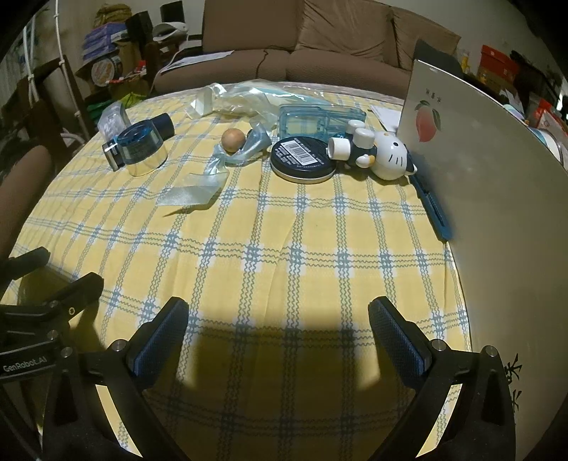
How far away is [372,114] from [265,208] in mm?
247

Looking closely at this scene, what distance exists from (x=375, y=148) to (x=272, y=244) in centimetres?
11.1

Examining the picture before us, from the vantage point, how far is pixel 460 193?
0.117 m

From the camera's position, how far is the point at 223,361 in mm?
91

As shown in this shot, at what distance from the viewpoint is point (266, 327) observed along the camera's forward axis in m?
0.102

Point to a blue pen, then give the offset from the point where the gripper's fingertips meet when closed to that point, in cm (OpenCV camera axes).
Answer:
[435, 213], offset (12.6, -5.5, 1.5)

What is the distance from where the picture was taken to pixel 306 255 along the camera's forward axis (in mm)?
128

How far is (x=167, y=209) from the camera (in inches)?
5.85

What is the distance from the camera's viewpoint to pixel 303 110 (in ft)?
0.602

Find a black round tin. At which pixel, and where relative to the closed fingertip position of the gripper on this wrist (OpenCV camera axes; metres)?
(304, 160), offset (0.019, -0.098, 0.039)

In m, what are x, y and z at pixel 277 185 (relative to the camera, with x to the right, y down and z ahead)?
(-0.001, -0.039, 0.166)

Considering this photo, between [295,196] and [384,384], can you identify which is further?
[295,196]

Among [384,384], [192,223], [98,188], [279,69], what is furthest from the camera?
[279,69]

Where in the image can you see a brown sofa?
(302,46)

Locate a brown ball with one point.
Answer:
(233,139)

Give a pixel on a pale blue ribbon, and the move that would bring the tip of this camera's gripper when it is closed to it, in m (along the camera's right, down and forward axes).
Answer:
(213,174), offset (-0.056, -0.088, 0.042)

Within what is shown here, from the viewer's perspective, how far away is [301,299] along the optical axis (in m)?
0.112

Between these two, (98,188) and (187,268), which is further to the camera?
(98,188)

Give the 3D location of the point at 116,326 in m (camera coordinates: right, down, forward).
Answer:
(-0.097, 0.054, 0.095)

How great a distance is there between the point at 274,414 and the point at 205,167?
0.610ft

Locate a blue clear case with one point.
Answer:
(320, 119)

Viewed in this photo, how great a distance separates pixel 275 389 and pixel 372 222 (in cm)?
12.2

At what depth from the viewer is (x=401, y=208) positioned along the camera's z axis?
15.3 centimetres
